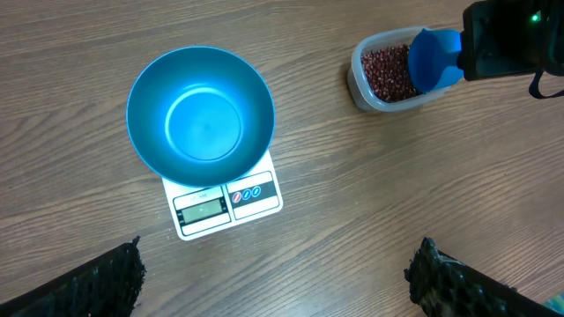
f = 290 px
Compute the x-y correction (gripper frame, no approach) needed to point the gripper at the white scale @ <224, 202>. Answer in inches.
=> 3.2 inches to the left, then 6.3 inches down
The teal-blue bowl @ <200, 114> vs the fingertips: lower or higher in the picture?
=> higher
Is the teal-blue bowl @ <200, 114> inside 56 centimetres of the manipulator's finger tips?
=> yes
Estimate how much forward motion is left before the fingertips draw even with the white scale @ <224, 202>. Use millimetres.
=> about 264 millimetres
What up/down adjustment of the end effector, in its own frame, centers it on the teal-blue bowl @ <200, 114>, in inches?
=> 1.8 inches down
